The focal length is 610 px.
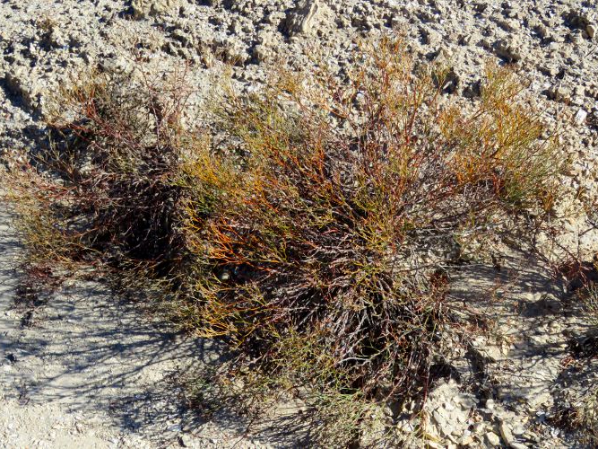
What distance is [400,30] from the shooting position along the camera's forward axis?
5210mm

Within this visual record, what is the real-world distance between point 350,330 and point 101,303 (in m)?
1.79

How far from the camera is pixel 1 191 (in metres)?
4.92

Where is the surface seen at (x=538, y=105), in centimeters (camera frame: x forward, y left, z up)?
(469, -187, 93)

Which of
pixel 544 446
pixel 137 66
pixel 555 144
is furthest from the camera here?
pixel 137 66

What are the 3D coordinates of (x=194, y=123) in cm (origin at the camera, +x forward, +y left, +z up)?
(485, 83, 80)

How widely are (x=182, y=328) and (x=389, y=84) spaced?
7.32 feet

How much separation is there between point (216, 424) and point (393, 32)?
11.4ft

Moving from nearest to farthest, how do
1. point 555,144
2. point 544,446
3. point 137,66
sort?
point 544,446
point 555,144
point 137,66

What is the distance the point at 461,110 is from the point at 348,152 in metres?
1.18

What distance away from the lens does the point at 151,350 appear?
4144 millimetres

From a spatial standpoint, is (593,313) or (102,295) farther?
(102,295)

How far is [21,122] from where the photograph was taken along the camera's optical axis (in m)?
5.15

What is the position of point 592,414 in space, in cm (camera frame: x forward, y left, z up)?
(346, -170, -110)

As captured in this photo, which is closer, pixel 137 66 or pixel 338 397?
pixel 338 397

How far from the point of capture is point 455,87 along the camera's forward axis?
484 cm

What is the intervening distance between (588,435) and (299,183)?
2.32 m

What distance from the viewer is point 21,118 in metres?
5.17

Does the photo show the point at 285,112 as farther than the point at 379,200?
Yes

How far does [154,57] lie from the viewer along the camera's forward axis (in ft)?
17.3

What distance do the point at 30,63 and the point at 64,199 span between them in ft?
5.08

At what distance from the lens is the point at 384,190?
3.74m

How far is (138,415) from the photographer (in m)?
3.89
